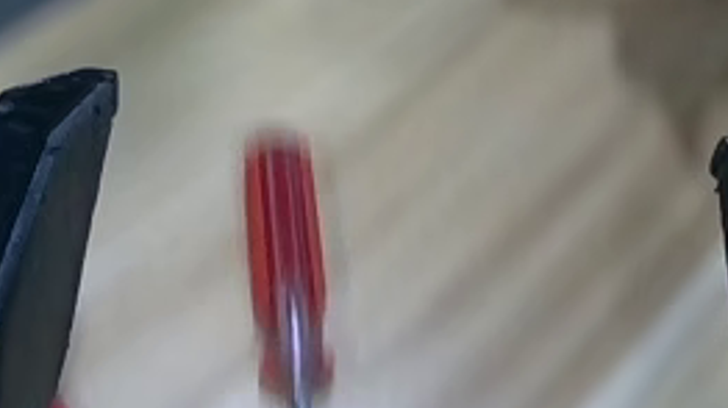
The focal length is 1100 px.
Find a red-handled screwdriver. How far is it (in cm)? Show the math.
Pixel: (287, 276)
Edge pixels: (255, 303), (324, 297)
Apparent size = √((324 − 255)² + (303 − 297)²) = 69 px
True size ≈ 2.4 cm
Distance from the camera = focal length × true size / apparent size = 1100 × 2.4 / 69 = 38.3 cm
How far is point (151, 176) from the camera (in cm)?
39.9
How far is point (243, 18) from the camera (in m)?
0.448
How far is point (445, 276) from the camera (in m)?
0.371
